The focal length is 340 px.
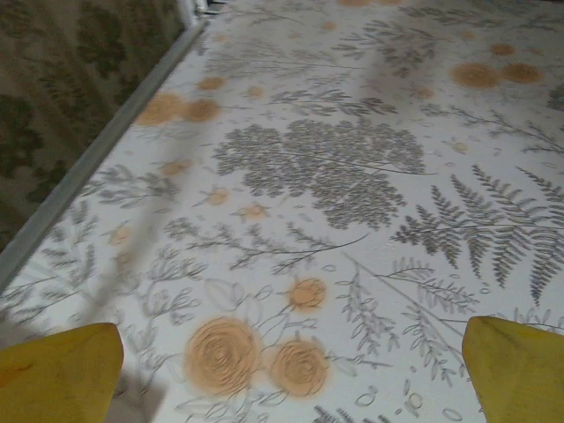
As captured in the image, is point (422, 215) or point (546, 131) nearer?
point (422, 215)

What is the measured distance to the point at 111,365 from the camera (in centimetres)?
9.1

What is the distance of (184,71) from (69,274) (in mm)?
217

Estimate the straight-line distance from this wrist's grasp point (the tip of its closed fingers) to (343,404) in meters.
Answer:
0.09

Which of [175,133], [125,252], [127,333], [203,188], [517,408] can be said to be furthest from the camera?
[175,133]

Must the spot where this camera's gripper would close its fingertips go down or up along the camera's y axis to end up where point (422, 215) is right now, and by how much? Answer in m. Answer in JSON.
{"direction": "up", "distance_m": 0.032}

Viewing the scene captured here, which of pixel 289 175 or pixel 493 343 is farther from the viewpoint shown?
pixel 289 175

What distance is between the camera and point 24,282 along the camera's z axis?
0.690 feet

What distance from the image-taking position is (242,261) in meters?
0.21

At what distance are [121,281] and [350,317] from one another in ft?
0.45

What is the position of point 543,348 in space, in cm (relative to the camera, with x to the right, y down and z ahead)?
(5.4, 2.9, 7.1)

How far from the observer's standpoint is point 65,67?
312 millimetres

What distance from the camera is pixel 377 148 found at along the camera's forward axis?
0.846ft

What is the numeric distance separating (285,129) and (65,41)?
0.22m

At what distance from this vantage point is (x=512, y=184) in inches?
9.10

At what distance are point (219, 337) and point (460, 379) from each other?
0.404ft

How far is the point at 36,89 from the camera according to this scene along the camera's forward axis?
28.9 cm

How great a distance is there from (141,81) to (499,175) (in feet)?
1.28

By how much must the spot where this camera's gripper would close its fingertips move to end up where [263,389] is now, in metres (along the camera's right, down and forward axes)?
(-0.012, 0.054, 0.075)

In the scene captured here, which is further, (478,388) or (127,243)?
(127,243)

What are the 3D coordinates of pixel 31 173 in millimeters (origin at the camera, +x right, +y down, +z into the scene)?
(-221, -34, 296)

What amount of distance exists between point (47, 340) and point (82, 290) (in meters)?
0.14

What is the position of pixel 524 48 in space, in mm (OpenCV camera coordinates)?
(227, -156, 322)

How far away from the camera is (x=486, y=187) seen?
0.23m

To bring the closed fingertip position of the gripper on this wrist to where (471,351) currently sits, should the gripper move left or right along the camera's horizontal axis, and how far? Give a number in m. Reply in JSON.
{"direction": "right", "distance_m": 0.048}

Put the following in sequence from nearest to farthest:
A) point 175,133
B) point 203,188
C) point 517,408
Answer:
point 517,408 < point 203,188 < point 175,133

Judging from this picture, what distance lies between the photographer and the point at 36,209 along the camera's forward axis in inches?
11.99
